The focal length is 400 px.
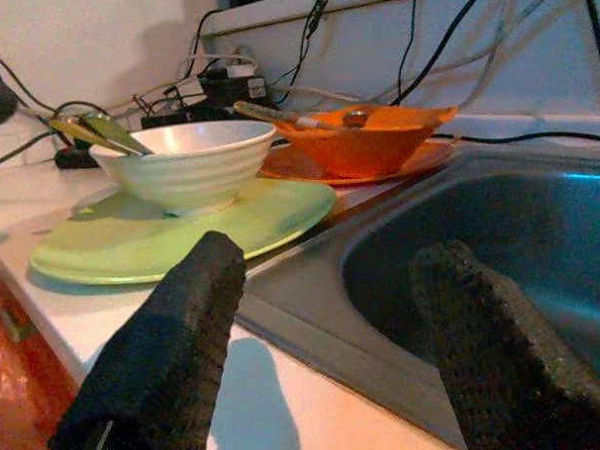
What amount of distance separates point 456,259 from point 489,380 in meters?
0.026

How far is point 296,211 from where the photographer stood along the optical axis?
0.325m

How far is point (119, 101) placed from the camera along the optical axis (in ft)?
2.595

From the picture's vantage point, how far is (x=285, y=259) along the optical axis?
0.869ft

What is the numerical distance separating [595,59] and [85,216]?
1.763ft

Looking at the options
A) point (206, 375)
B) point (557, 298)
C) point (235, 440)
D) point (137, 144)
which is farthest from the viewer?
point (557, 298)

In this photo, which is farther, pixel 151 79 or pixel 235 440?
pixel 151 79

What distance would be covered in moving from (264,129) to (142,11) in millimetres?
599

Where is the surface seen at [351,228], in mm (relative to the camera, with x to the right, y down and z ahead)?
(40, 3, 308)

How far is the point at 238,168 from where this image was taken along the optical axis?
0.313m

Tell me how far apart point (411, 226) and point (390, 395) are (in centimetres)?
22.0

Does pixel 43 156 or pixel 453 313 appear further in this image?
pixel 43 156

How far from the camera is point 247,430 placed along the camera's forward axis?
14.6 cm

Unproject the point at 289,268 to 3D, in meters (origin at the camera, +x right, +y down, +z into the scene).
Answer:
(-0.007, 0.028, 0.256)

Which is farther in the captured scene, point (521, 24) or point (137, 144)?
point (521, 24)

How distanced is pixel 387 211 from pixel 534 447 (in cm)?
28.6

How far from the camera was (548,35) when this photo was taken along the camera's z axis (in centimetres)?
43.7

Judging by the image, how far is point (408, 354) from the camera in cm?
17.3

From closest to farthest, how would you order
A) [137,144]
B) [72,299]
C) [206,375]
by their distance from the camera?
1. [206,375]
2. [72,299]
3. [137,144]

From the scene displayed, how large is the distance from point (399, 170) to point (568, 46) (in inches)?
9.51

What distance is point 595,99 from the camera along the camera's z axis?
435mm

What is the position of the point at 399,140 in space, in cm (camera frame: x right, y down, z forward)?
(9.2, -7.8, 36.4)

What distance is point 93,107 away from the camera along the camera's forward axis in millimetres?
757
